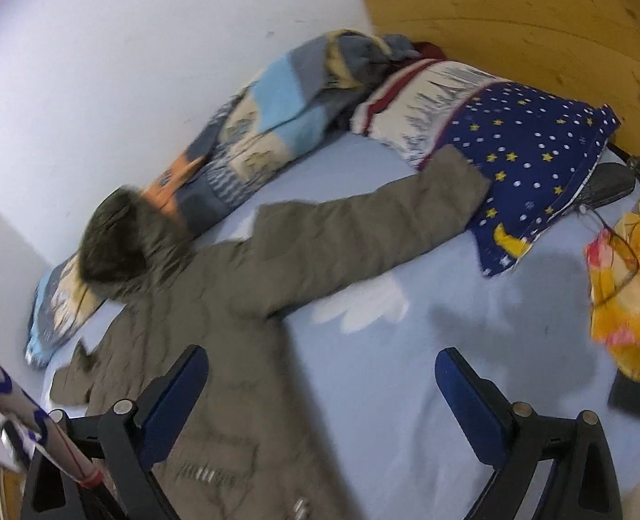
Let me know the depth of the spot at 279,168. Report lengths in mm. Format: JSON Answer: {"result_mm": 637}
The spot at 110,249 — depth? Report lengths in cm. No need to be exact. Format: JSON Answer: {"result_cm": 50}
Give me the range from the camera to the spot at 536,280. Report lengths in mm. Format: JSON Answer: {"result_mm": 258}
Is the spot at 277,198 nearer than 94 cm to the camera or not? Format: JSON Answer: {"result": true}
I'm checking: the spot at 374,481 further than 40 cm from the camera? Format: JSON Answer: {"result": false}
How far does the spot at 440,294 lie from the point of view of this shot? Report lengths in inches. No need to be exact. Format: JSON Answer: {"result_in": 12}
